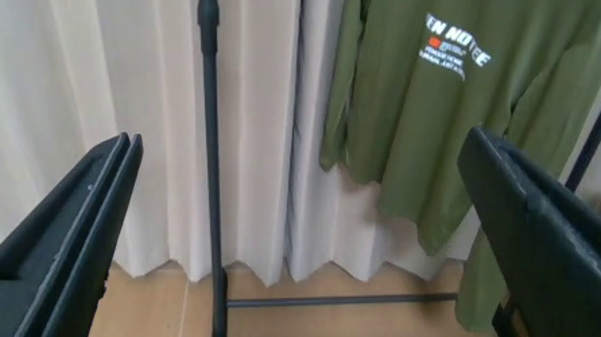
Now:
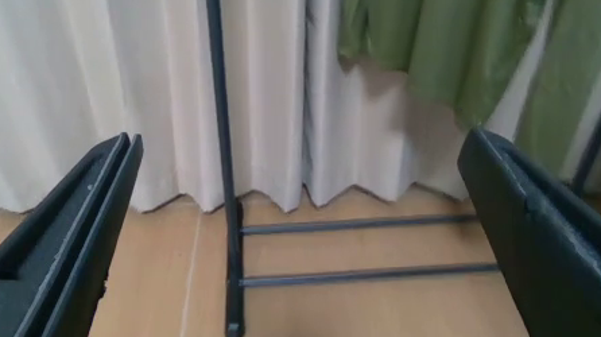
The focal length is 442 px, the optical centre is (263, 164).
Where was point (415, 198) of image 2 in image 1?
[385, 276]
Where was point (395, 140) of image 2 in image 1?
[368, 229]
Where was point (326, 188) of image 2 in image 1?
[305, 263]
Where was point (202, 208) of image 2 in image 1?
[190, 278]
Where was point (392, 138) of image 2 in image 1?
[366, 226]
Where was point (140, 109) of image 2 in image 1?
[138, 195]
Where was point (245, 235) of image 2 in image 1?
[230, 307]
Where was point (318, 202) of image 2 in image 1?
[297, 278]
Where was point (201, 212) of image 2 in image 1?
[188, 282]
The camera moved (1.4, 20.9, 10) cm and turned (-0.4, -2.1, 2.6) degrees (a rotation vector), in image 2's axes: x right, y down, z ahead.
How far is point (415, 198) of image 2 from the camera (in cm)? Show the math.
Match in image 1: (385, 276)
Lens distortion: small
Without the rotation = (385, 276) rotated by (0.4, 2.1, -2.6) degrees = (407, 268)
Shift in y = 268 − 198 = 70 px
Pixels from centre = 268 − 164 = 104 px
Depth = (focal length × move down − pixels from centre × move ahead) ÷ shift = (442 × 20.9 − 104 × 10) ÷ 70 = (9237.8 − 1040) ÷ 70 = 8197.8 ÷ 70 = 117.1 cm
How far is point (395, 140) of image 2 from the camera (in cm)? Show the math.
Match in image 1: (368, 229)
Lens distortion: small
Without the rotation = (368, 229) rotated by (0.4, 2.1, -2.6) degrees = (388, 221)
Shift in y = 221 − 140 = 81 px
Pixels from centre = 221 − 164 = 57 px
Depth = (focal length × move down − pixels from centre × move ahead) ÷ shift = (442 × 20.9 − 57 × 10) ÷ 81 = (9237.8 − 570) ÷ 81 = 8667.8 ÷ 81 = 107.0 cm
